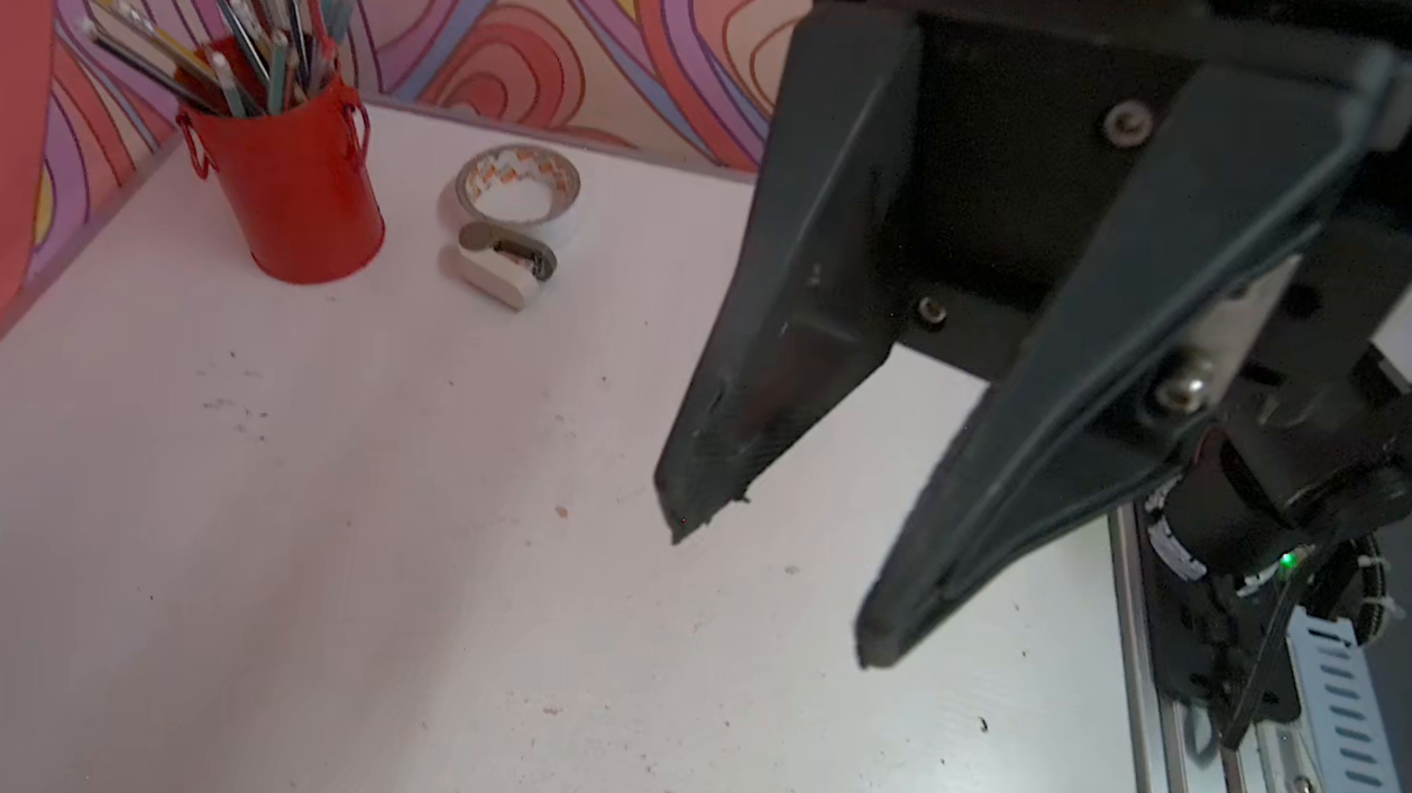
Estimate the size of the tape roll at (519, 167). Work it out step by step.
True size ≈ 9.4 cm
Edges: (463, 165), (578, 208)
Apparent size = √((578 − 463)² + (208 − 165)²) = 123 px
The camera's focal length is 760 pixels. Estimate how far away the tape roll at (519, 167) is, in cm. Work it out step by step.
Depth = focal length × true size ÷ apparent size = 760 × 9.4 ÷ 123 = 58.1 cm
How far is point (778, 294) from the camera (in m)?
0.111
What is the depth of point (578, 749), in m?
0.370
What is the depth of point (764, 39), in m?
0.592
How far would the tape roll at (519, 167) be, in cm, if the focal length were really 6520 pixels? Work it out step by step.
Depth = focal length × true size ÷ apparent size = 6520 × 9.4 ÷ 123 = 498.3 cm
